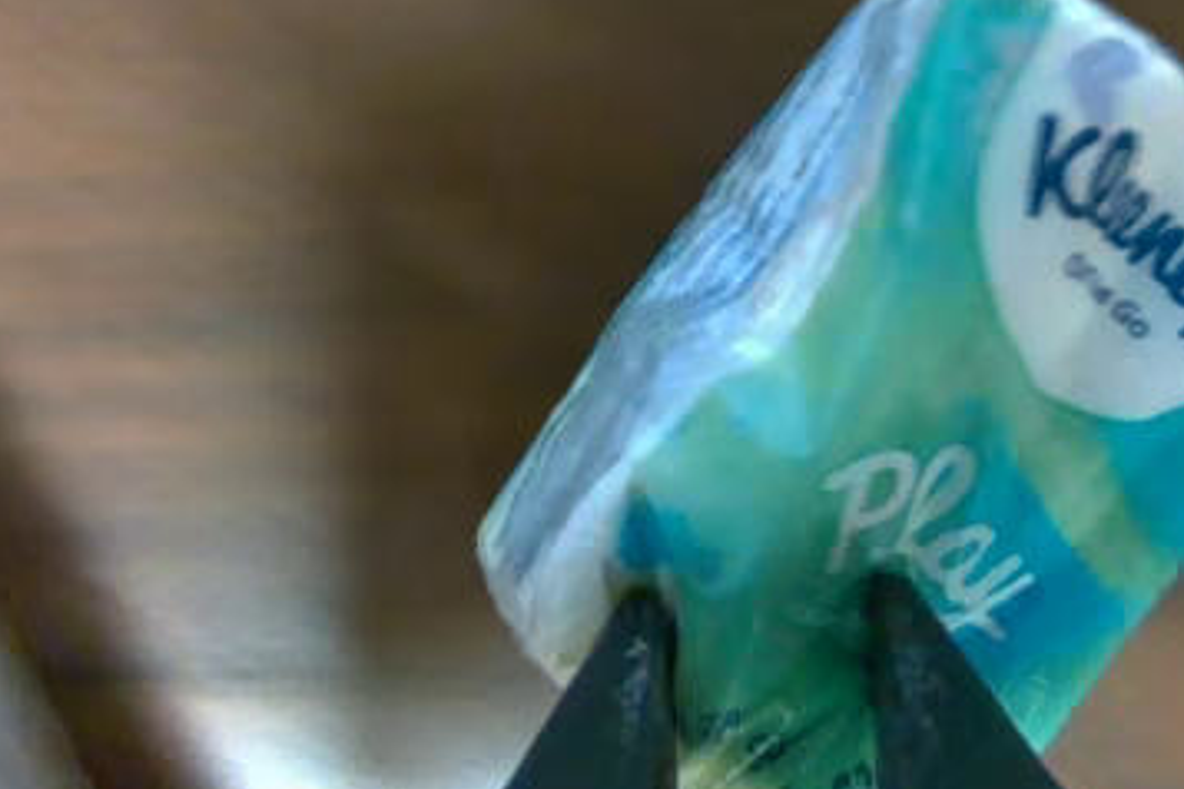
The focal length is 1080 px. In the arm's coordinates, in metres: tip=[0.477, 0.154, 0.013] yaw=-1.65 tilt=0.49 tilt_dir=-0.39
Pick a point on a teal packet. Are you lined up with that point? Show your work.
Teal packet: pixel (993, 323)
Where the gripper would land: (740, 685)
Offset right in the image ≈ 0.019 m
Offset up in the image ≈ 0.032 m
Image right, in the arm's axes = (cos(yaw), sin(yaw)) = (cos(-1.65), sin(-1.65)) = (-0.079, -0.997)
Image up, in the arm's axes = (-sin(yaw), cos(yaw)) = (0.997, -0.079)
Move = offset right * image right + offset up * image up = 0.019 * (-0.079, -0.997) + 0.032 * (0.997, -0.079) = (0.030, -0.021) m
Target = tip + move = (0.477, 0.154) + (0.030, -0.021) = (0.507, 0.133) m
Length of the move = sqrt(0.030^2 + (-0.021)^2) = 0.037 m
Lined up (within 0.02 m)? 0.037 >= 0.02, so no
